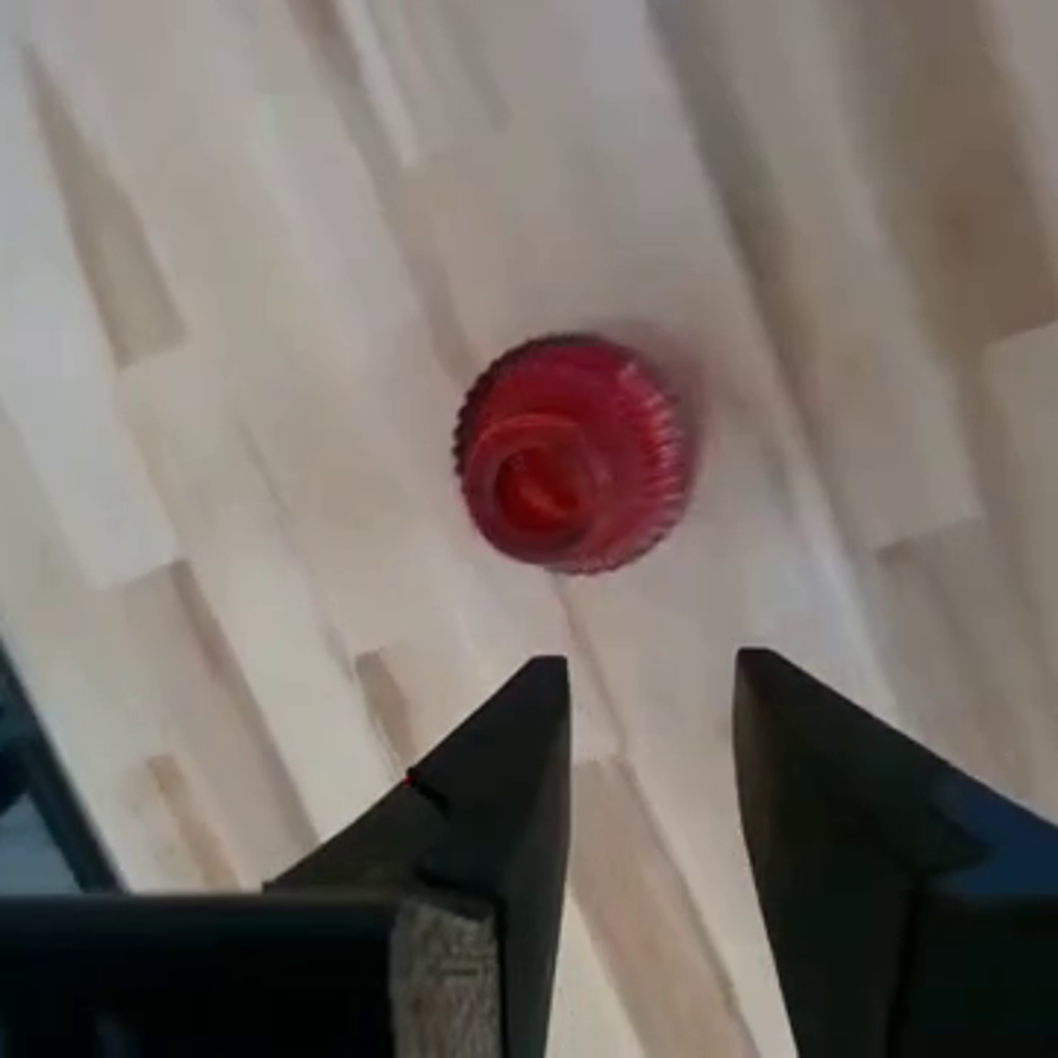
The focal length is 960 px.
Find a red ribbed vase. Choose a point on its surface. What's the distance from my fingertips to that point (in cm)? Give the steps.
Where the fingertips would meet: pixel (652, 696), depth ≈ 10.9 cm
Red ribbed vase: pixel (574, 451), depth ≈ 19.8 cm
Forward = object depth - fingertip depth = 19.8 - 10.9 = 8.9 cm
Right of the fingertips ≈ -0.7 cm
Down from the fingertips ≈ -3.6 cm
Straight-line distance = sqrt(forward^2 + right^2 + down^2) = sqrt(8.9^2 + (-0.7)^2 + (-3.6)^2) = 9.6 cm
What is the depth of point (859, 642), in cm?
31.7
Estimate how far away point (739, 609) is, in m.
0.322
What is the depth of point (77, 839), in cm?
39.8
